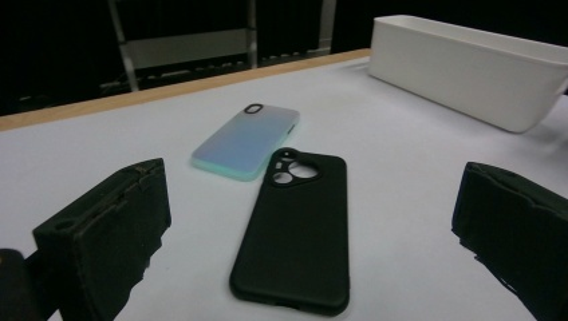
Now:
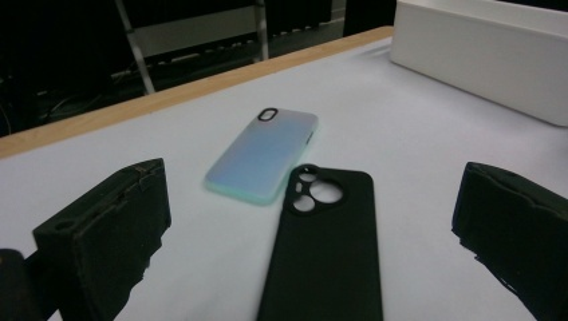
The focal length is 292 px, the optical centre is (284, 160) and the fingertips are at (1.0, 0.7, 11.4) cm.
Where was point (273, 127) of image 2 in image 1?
[258, 118]
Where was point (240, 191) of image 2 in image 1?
[224, 167]
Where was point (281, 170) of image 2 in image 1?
[264, 152]
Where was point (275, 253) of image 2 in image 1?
[253, 216]
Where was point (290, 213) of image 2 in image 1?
[269, 184]
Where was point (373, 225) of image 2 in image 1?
[344, 197]
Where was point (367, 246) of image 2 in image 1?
[338, 213]
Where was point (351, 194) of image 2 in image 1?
[326, 172]
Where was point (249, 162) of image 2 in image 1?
[234, 144]
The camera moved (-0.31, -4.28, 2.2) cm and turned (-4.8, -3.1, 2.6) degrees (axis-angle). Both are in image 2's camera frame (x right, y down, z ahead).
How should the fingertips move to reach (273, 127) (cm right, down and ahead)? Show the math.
Match in image 1: (258, 118)
Lens distortion: small
Corrected for the turn = (258, 118) rotated by (4.8, 3.1, -2.6) degrees = (271, 94)
Parallax in y = 94 - 127 = -33 px
Pixels from centre = 94 - 160 = -66 px
Depth = (focal length · move down - pixels from centre · move ahead) / parallax = (292 · (-4.28) - (-66) · 2.2) / (-33) = (-1249.76 - (-145.2)) / (-33) = -1104.56 / (-33) = 33.5 cm
Right of the camera = (x - centre x) · depth / focal length = (273 - 284) · 33.5 / 292 = -1.3 cm
Down from the camera = (y - centre y) · depth / focal length = (127 - 160) · 33.5 / 292 = -3.8 cm
From the fingertips = (right, down, depth) - fingertips = (-1.3, -3.8, 33.5) - (1.0, 0.7, 11.4) = (-2.3, -4.5, 22.1) cm
Between the fingers? no
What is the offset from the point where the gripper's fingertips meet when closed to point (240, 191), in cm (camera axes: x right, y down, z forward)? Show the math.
Match in image 1: (224, 167)
Lens distortion: small
Corrected for the turn = (224, 167) rotated by (4.8, 3.1, -2.6) degrees = (240, 145)
Parallax in y = 145 - 191 = -46 px
Pixels from centre = 145 - 160 = -15 px
Depth = (focal length · move down - pixels from centre · move ahead) / parallax = (292 · (-4.28) - (-15) · 2.2) / (-46) = (-1249.76 - (-33)) / (-46) = -1216.76 / (-46) = 26.5 cm
Right of the camera = (x - centre x) · depth / focal length = (240 - 284) · 26.5 / 292 = -4.0 cm
Down from the camera = (y - centre y) · depth / focal length = (191 - 160) · 26.5 / 292 = 2.8 cm
From the fingertips = (right, down, depth) - fingertips = (-4.0, 2.8, 26.5) - (1.0, 0.7, 11.4) = (-5.0, 2.1, 15.1) cm
Between the fingers? no
